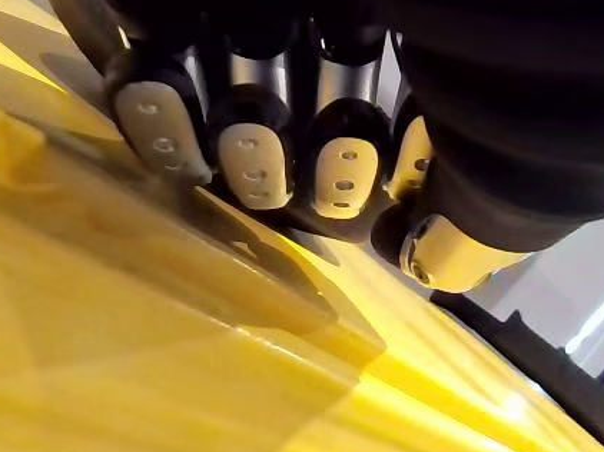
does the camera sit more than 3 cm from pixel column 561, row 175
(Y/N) Y.
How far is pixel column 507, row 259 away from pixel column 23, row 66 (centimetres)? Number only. 11.3
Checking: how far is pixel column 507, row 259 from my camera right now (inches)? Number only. 3.2
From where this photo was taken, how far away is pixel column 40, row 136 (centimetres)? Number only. 7.5
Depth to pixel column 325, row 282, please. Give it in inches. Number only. 3.3
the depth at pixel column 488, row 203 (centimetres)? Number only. 6.5
